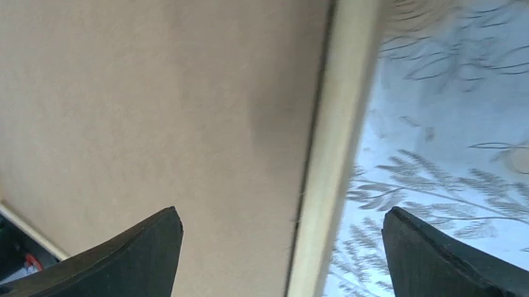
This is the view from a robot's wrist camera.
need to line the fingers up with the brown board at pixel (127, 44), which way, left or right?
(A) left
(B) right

(A)

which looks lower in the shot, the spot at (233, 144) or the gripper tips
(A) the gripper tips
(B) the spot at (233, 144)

(A)

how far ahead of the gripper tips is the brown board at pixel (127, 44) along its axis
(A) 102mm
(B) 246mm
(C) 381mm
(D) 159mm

(A)

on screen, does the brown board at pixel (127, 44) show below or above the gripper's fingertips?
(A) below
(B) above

(B)

